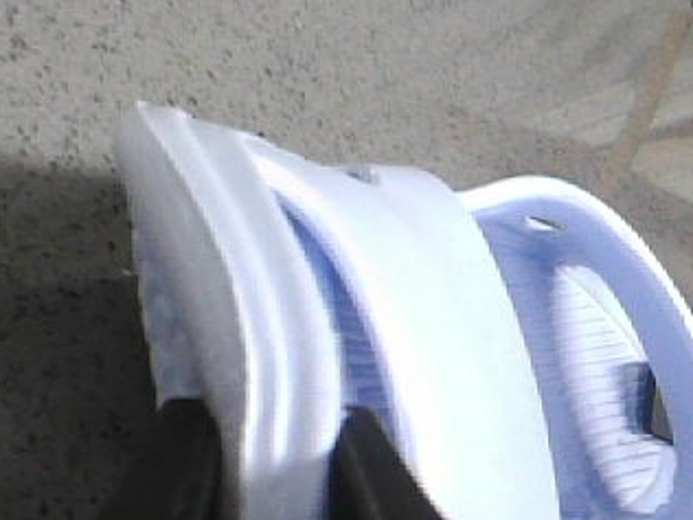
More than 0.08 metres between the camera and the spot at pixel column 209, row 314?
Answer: yes
